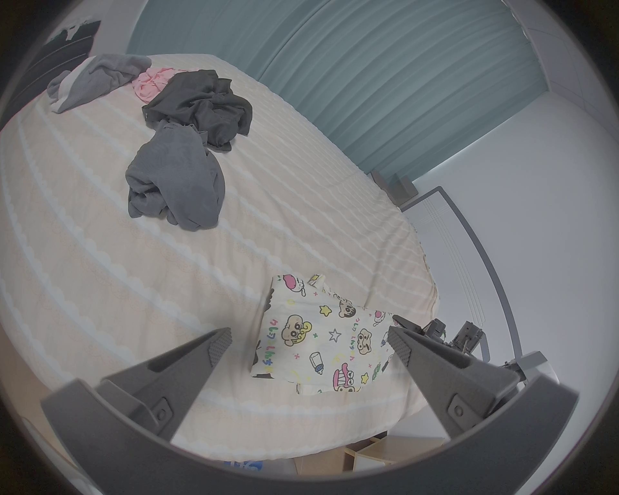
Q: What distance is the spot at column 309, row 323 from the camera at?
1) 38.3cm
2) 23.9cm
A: 2) 23.9cm
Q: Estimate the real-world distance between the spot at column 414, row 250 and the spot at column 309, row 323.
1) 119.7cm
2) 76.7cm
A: 2) 76.7cm
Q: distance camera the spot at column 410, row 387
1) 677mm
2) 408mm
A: 2) 408mm
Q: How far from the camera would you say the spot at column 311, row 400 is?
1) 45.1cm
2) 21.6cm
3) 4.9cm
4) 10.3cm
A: 2) 21.6cm
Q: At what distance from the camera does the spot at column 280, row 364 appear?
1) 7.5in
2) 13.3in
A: 1) 7.5in
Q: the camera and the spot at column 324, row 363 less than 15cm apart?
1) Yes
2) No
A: 2) No
